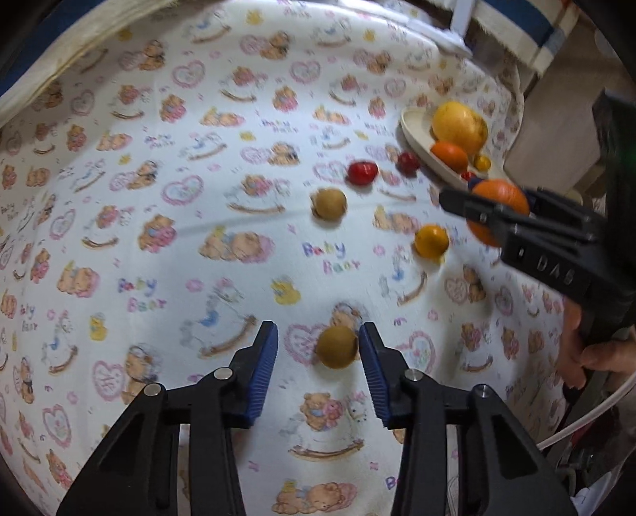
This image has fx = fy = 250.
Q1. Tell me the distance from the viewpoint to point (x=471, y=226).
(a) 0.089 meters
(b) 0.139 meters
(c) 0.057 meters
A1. b

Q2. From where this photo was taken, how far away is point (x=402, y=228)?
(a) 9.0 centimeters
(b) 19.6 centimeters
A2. b

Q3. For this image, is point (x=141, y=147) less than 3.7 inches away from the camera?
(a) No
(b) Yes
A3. a

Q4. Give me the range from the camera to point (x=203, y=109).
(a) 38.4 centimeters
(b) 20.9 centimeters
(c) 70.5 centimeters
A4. b

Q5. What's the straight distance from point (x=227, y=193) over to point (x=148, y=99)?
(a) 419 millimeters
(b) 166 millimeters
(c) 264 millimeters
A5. b

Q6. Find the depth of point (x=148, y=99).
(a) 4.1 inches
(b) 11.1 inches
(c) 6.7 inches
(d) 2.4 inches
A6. c

